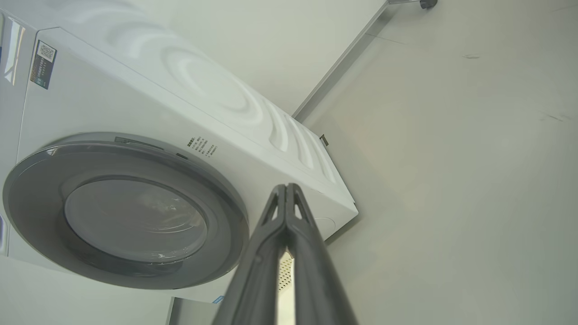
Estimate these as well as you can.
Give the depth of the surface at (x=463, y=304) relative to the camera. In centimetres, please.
About 35.4 cm
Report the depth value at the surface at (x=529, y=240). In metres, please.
About 0.327 m
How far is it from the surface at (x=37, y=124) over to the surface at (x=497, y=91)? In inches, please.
About 33.7 in
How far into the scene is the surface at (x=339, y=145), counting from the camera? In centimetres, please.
About 81.9 cm
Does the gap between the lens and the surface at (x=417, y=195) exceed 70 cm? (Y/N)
N
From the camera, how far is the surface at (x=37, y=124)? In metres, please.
About 0.320 m
